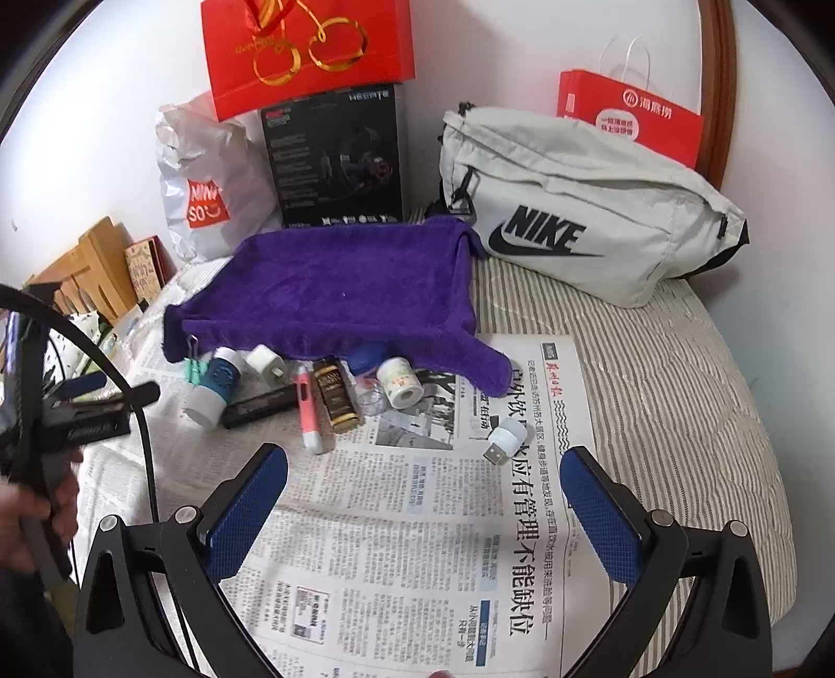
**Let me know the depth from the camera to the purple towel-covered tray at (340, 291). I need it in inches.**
~14.4 inches

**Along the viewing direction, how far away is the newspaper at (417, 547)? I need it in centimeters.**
~18.2 centimeters

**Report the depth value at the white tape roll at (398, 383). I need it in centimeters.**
~24.6 centimeters

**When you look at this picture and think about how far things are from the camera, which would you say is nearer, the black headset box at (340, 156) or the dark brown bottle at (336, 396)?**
the dark brown bottle

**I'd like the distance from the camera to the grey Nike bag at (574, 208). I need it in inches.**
~11.7 inches

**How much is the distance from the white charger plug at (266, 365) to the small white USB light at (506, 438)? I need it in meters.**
~0.214 meters

